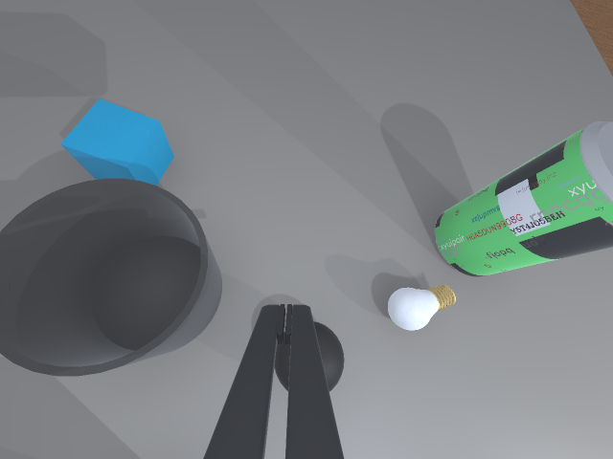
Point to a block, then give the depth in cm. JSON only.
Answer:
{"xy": [120, 144], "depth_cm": 16.5}

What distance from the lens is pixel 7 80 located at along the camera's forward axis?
0.675 feet

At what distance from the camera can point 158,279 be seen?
17.5 cm

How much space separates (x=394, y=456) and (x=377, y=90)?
1.069 feet

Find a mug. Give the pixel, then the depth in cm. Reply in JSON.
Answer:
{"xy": [103, 278], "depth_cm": 16.9}

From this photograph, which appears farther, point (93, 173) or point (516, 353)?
point (516, 353)

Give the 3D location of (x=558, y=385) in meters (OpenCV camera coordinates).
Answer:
(0.204, 0.127, 0.213)

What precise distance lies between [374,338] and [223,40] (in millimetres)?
314

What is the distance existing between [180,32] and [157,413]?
0.324 meters

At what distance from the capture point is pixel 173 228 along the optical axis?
169 millimetres

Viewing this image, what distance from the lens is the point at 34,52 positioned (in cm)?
21.9

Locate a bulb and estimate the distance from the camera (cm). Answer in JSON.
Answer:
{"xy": [419, 305], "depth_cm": 18.0}

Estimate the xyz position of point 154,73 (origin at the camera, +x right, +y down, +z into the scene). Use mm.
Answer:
(-137, -141, 237)

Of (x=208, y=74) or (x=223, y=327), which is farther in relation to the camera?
(x=208, y=74)

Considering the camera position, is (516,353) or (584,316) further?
(584,316)

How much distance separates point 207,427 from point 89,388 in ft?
0.233

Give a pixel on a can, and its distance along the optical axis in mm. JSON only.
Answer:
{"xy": [536, 209], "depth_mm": 153}

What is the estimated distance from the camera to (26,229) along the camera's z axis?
110mm

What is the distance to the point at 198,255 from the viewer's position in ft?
0.610

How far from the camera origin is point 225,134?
9.07 inches

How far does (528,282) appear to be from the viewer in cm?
24.3
